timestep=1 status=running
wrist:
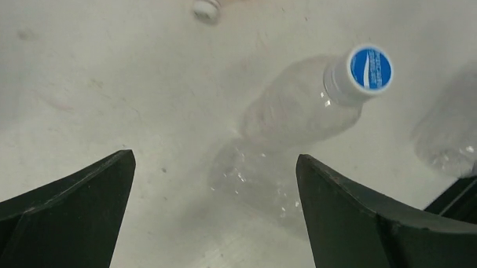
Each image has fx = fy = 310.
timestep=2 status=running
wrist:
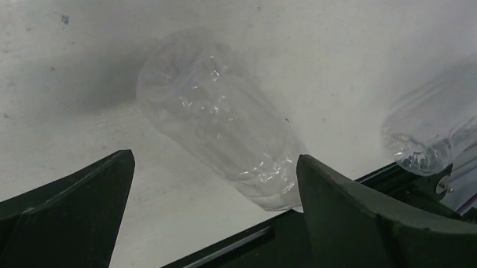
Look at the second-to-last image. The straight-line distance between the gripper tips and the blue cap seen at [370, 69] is 9.8 cm.
